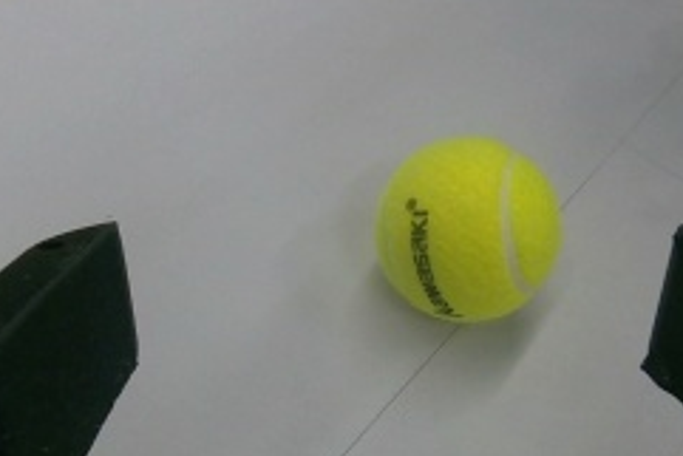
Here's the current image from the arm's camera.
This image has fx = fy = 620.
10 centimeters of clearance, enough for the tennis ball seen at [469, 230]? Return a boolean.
true
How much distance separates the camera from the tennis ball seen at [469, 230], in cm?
19.6 centimeters
